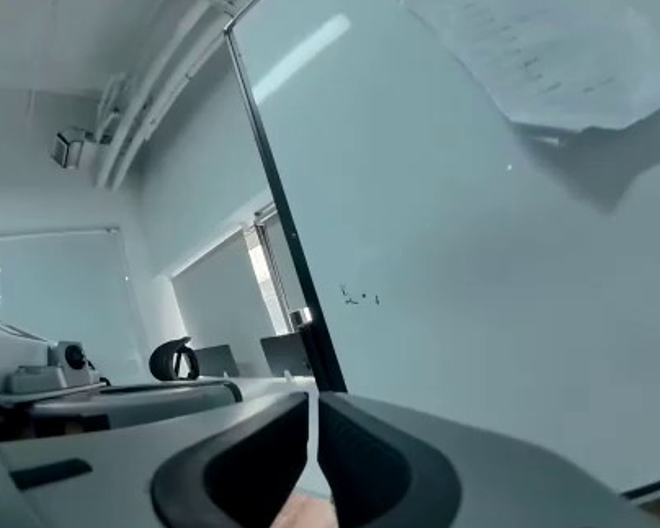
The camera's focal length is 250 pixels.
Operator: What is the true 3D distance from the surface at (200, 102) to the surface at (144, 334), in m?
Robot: 2.09
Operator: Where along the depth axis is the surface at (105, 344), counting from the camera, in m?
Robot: 1.59
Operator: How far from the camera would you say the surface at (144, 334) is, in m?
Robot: 1.88
